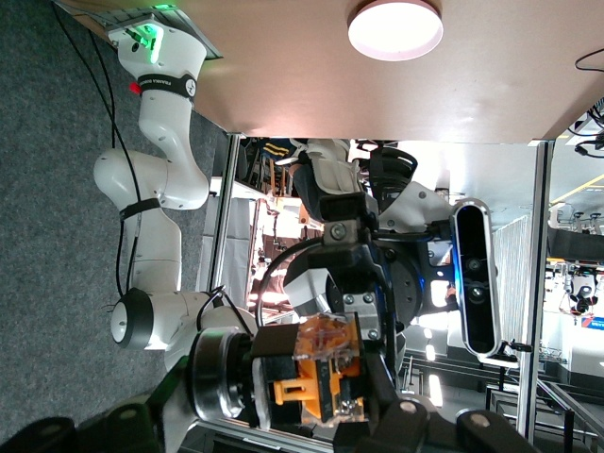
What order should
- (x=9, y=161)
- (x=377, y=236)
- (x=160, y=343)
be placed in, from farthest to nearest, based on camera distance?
(x=9, y=161) → (x=160, y=343) → (x=377, y=236)

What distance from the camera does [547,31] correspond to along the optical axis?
0.704m

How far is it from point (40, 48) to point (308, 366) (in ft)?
3.175

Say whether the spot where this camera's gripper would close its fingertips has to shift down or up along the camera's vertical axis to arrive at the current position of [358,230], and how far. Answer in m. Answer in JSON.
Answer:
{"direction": "up", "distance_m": 0.062}

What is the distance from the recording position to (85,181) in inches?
36.27

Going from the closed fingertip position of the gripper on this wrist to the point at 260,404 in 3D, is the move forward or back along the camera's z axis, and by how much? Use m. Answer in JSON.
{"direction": "back", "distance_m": 0.036}

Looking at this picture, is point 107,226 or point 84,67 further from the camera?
point 107,226

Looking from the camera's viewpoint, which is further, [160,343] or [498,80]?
[498,80]

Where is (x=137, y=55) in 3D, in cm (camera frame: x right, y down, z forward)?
(-37.1, -38.8, 80.2)

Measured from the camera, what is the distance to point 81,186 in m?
0.910

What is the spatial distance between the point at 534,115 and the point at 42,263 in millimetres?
1363

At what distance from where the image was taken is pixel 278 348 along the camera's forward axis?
13.5 cm

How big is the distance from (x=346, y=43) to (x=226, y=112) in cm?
61.2

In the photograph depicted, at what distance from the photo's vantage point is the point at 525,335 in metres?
1.160

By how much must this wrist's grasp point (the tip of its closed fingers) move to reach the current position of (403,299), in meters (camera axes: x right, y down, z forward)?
(0.090, -0.006, 0.133)

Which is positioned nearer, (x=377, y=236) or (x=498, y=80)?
(x=377, y=236)

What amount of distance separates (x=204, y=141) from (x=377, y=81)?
762 millimetres

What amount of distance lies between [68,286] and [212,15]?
725 millimetres

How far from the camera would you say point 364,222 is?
27.1 cm

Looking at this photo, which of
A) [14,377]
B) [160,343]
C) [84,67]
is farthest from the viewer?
[84,67]

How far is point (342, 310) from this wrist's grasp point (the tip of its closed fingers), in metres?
0.137

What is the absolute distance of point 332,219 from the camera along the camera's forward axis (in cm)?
27.4

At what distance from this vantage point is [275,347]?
13.6 cm

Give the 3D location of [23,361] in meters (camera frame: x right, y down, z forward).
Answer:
(-0.633, 0.296, 0.814)

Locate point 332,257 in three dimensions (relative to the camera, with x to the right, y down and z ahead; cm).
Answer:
(1.9, 1.8, 24.8)

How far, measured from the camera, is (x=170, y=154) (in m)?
0.825

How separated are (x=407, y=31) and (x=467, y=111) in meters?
0.449
